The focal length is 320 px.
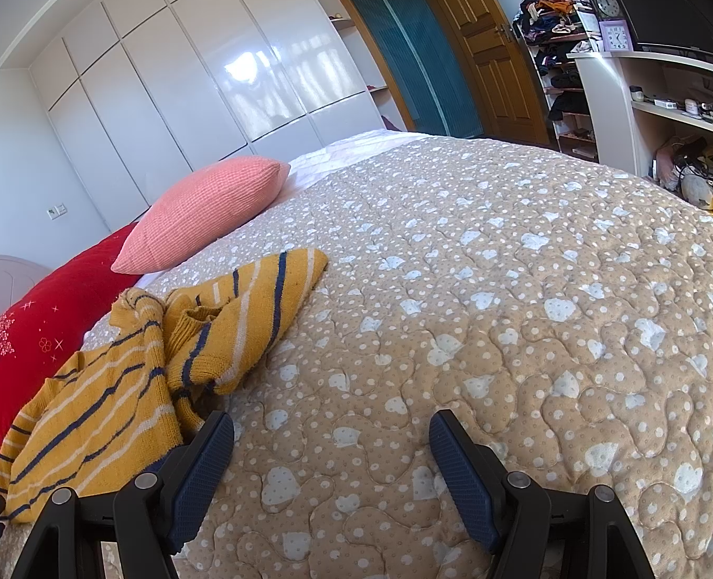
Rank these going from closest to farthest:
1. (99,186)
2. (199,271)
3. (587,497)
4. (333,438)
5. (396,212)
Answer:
(587,497)
(333,438)
(396,212)
(199,271)
(99,186)

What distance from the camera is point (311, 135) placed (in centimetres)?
206.9

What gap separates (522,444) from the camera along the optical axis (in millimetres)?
106

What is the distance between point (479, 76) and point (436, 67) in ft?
1.545

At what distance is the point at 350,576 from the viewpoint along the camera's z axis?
8.8cm

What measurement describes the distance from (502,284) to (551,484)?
0.123 meters

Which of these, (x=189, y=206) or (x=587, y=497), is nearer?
(x=587, y=497)

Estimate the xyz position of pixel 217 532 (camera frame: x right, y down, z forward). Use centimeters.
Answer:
(-6.9, 12.1, 11.9)

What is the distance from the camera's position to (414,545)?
0.302 feet

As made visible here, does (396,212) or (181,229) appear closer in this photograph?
(396,212)

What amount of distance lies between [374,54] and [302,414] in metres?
3.079

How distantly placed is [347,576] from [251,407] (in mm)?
122

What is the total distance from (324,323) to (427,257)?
0.092 metres

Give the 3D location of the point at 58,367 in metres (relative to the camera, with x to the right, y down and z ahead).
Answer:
(-0.656, 0.149, 0.478)

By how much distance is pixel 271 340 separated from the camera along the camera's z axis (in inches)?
8.33

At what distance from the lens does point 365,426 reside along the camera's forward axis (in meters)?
0.146

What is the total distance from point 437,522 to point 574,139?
8.471 feet

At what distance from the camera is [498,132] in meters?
2.767

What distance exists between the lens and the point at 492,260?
21.0cm

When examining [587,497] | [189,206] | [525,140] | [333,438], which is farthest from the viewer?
[525,140]

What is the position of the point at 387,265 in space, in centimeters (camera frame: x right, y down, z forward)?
(2.4, -1.9, 25.7)

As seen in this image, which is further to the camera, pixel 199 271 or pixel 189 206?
pixel 189 206

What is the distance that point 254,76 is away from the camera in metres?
1.793
